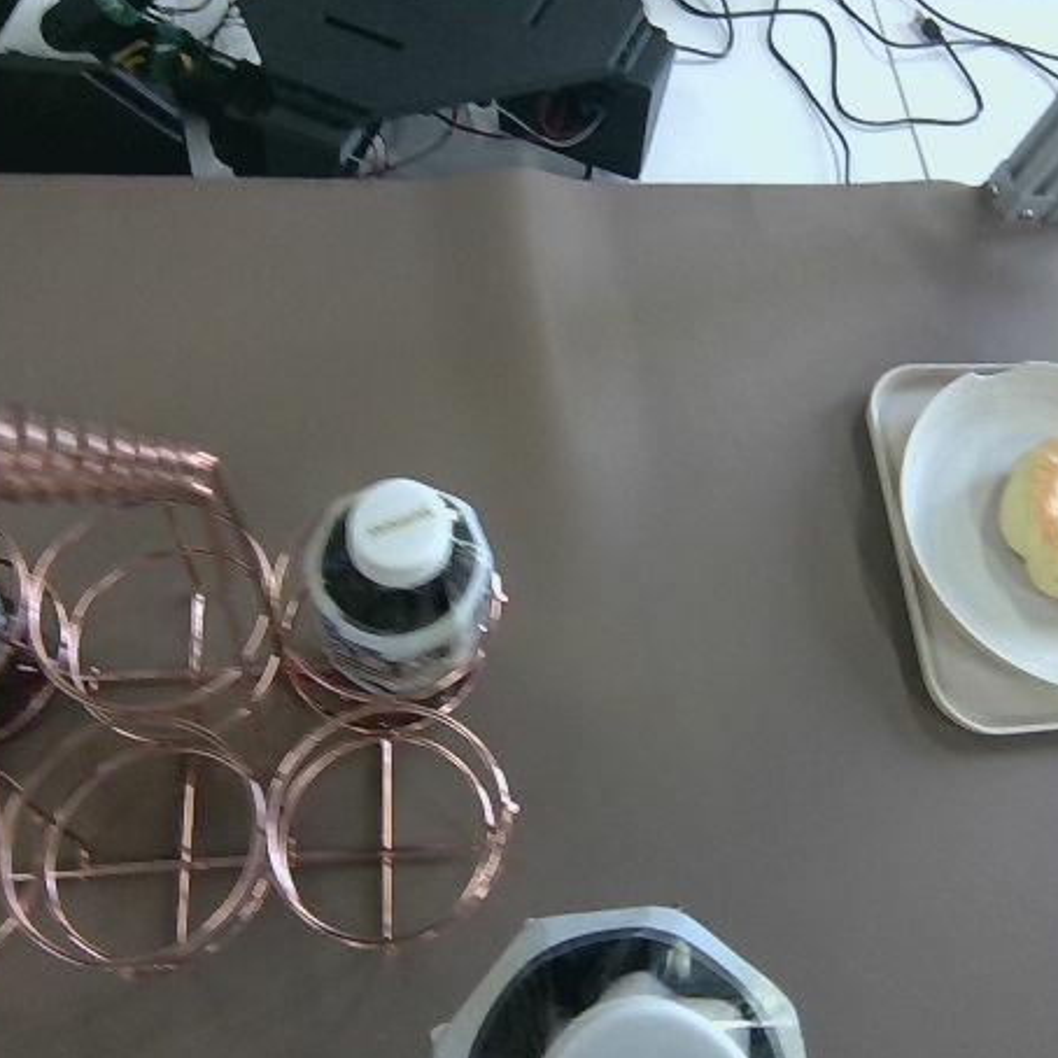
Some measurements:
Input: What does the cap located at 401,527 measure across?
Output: 4 cm
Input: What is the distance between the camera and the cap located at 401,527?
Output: 39 cm
